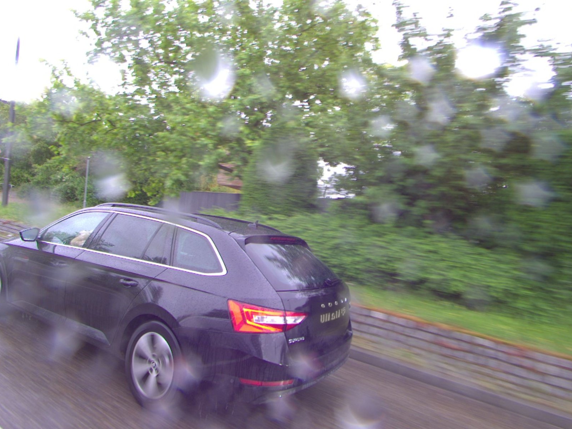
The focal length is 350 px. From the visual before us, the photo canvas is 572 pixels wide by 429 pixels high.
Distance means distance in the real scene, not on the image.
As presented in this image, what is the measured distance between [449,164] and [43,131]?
13168mm

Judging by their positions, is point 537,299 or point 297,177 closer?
point 537,299

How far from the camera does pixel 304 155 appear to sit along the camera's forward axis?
921cm

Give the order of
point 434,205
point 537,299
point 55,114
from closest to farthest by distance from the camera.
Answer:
point 537,299 → point 434,205 → point 55,114

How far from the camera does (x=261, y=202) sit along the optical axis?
29.7ft

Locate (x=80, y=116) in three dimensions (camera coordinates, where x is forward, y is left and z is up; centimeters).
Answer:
(1437, 823, 377)

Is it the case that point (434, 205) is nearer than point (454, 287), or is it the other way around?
point (454, 287)

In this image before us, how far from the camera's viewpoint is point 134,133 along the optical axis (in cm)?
1231

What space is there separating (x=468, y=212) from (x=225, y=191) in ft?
83.0

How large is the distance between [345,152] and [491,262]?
139 inches

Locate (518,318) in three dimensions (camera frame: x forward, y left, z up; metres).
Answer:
(5.31, -3.56, -1.53)

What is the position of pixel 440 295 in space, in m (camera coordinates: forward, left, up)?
(6.02, -2.67, -1.35)

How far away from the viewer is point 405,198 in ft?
23.5

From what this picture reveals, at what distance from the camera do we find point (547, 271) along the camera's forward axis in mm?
5199

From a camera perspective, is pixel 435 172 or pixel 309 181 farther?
pixel 309 181

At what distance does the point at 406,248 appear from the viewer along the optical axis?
632 cm

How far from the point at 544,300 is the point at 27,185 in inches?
1472

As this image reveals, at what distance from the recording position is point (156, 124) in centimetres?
1272

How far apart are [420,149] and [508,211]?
1.79 m

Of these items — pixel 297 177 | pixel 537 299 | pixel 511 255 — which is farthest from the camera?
pixel 297 177

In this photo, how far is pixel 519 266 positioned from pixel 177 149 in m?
10.4

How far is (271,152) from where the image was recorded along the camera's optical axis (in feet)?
30.2

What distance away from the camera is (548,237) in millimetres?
5253
